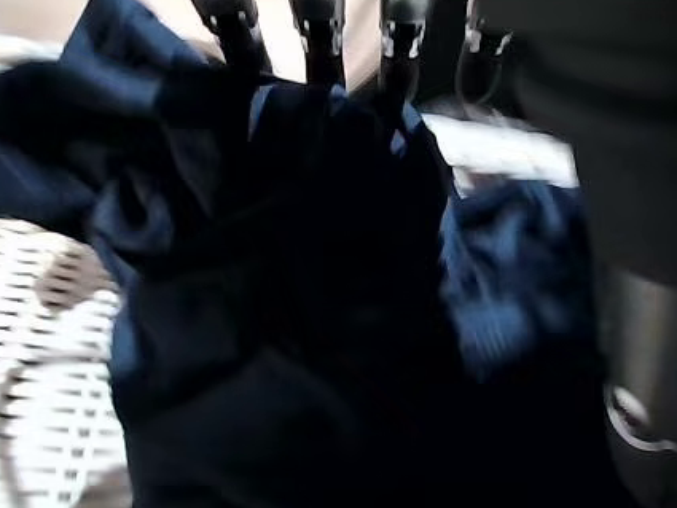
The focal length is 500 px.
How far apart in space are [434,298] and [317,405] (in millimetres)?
41

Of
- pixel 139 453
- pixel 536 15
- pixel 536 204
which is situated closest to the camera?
pixel 536 15

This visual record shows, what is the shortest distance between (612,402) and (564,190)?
0.315 feet

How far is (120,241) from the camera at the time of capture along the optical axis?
12.5 centimetres

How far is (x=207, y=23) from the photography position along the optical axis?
0.419ft

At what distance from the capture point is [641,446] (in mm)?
82

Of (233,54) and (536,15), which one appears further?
(233,54)

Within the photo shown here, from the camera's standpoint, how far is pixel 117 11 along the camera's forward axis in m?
0.133

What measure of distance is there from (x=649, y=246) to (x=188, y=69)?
0.382ft

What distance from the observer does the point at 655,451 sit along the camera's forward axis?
3.17 inches

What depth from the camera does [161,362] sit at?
0.390 feet

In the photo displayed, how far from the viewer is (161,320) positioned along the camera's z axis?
120 millimetres

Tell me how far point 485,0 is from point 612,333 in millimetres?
51

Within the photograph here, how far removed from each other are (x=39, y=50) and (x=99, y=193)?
45 mm

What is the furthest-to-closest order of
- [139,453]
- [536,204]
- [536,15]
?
[536,204] > [139,453] > [536,15]

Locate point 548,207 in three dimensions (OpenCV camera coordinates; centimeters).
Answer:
(6.7, -1.5, 15.9)

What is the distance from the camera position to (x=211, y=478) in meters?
0.118

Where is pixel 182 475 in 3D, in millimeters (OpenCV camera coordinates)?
(-37, 52, 119)

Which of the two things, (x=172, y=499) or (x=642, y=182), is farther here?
(x=172, y=499)

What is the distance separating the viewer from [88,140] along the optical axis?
0.437 ft

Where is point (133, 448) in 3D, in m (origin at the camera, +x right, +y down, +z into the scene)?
(-0.048, 0.046, 0.119)

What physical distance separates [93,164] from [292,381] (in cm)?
7.9

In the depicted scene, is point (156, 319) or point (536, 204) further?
point (536, 204)
